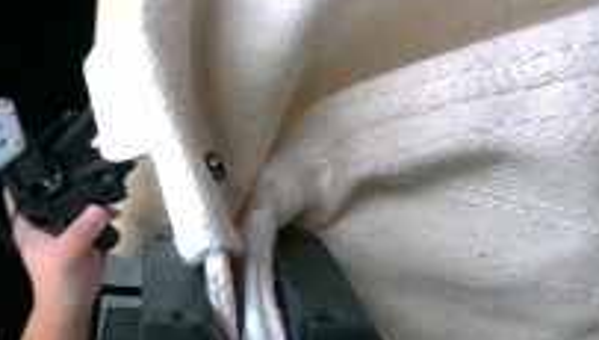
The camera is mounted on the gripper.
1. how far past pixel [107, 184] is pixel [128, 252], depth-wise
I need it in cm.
14.5 centimetres
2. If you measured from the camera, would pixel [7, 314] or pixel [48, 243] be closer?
Pixel [48, 243]
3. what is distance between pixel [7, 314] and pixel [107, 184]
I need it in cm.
102.4 centimetres
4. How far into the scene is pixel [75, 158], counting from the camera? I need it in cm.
51.0 centimetres
